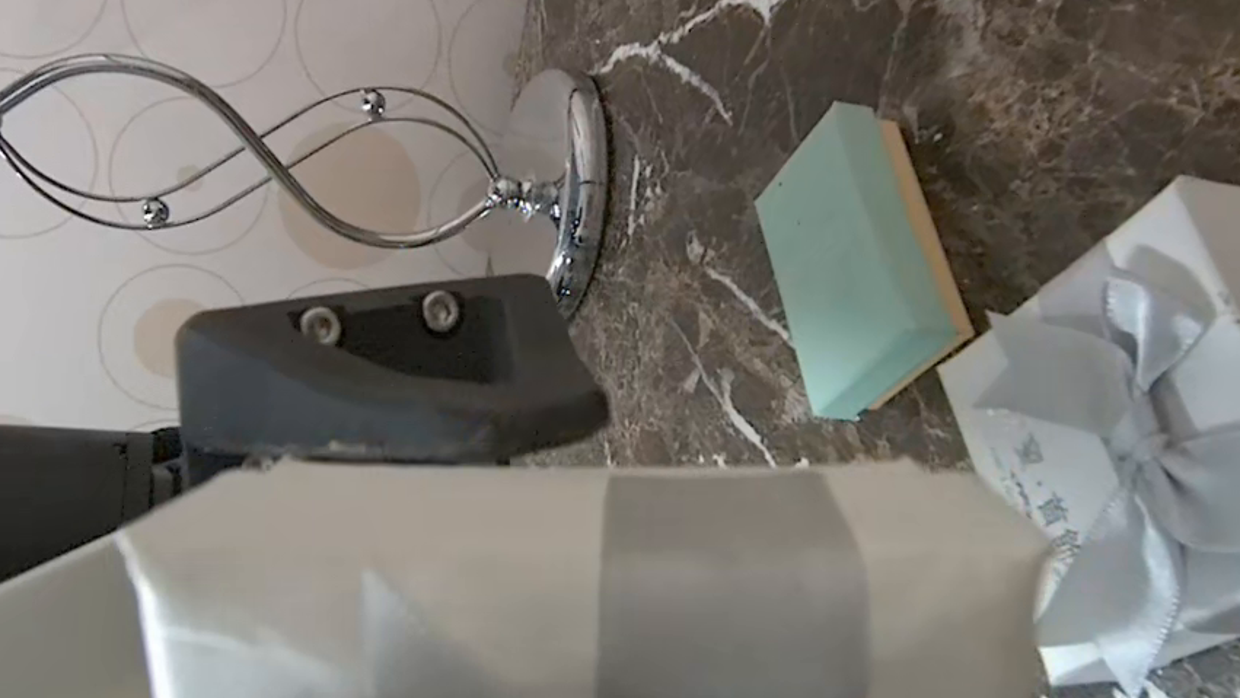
How about the teal box at pixel column 850, row 261, does it exceed 3 centimeters across? Return JSON.

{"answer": true}

